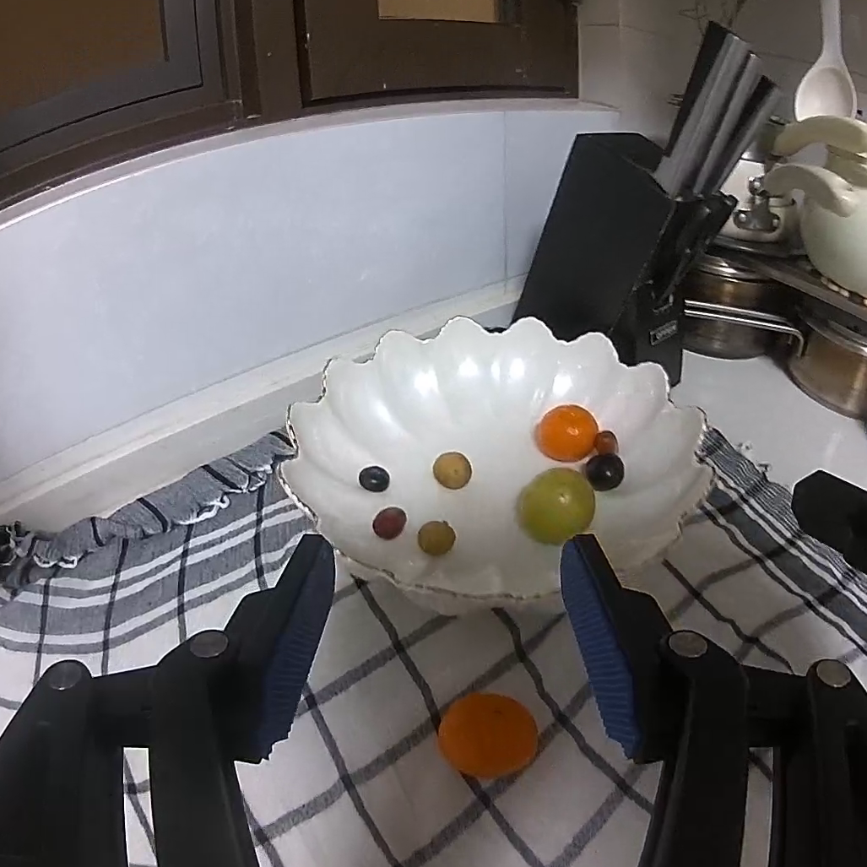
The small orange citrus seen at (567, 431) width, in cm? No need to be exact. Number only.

5

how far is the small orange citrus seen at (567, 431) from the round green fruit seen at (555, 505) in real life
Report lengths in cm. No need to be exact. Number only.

8

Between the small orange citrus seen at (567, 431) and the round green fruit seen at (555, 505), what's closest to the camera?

round green fruit

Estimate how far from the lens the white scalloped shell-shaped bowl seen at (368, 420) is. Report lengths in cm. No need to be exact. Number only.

41

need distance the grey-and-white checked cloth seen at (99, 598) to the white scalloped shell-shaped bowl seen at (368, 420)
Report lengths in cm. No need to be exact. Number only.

25

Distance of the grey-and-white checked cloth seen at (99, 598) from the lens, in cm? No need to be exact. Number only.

30

